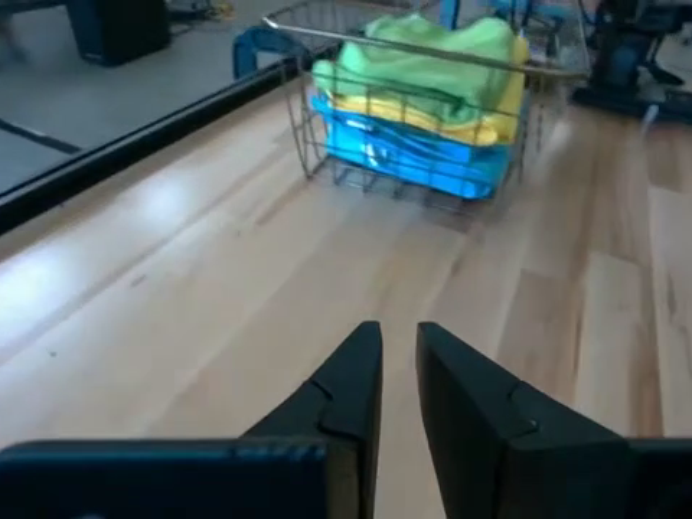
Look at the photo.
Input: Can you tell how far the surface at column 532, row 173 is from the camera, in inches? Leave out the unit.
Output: 16.9
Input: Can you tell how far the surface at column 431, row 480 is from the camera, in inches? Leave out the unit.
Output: 8.0
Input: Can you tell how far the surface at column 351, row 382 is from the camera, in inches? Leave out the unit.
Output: 2.9
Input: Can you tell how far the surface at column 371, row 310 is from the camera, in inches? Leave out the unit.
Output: 11.1
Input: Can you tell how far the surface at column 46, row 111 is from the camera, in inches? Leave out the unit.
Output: 93.4
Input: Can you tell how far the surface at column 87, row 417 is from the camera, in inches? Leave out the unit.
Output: 8.6
